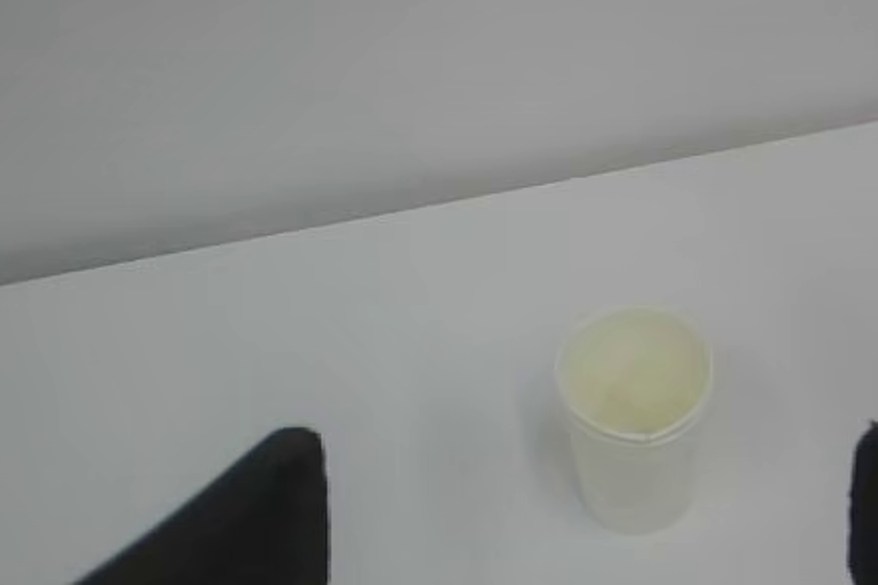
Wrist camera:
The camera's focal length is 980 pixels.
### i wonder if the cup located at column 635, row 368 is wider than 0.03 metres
yes

